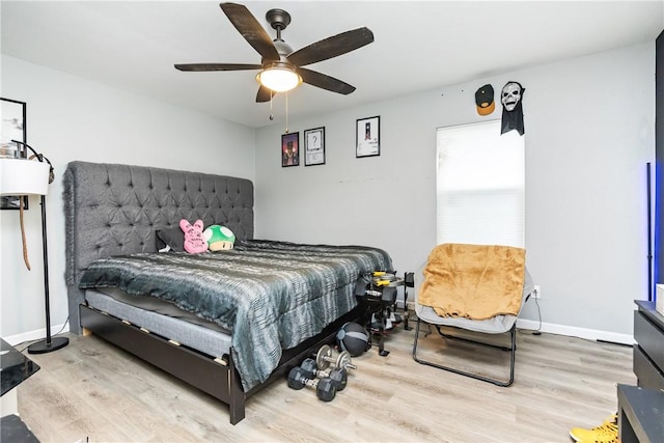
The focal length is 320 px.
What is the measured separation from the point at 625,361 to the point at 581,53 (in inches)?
91.7

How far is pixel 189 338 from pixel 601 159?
325cm

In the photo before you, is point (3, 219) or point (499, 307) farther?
point (3, 219)

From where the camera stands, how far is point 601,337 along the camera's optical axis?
253cm

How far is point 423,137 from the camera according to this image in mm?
3295

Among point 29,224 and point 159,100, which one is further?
point 159,100

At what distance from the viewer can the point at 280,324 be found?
1.75 m

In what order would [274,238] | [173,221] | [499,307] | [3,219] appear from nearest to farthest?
[499,307], [3,219], [173,221], [274,238]

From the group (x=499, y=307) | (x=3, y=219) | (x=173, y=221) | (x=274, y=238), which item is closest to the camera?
(x=499, y=307)

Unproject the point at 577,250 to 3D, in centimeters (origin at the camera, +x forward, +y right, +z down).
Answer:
(262, 203, 24)

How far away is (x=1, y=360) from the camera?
1210mm

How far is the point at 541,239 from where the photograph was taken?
9.05 feet

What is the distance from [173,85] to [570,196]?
146 inches

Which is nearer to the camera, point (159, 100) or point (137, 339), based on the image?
point (137, 339)

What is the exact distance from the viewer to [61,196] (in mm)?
2750

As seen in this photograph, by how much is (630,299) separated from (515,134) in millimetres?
1587

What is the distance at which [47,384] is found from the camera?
1907 mm

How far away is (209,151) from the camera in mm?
3982

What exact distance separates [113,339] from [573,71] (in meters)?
4.17

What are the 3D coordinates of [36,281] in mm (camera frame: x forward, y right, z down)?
(2629, -2449, 499)

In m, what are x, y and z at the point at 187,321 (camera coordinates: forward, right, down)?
(1.83, -0.84, 0.58)

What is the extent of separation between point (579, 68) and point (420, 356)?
2638 millimetres

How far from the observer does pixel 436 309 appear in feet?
7.16
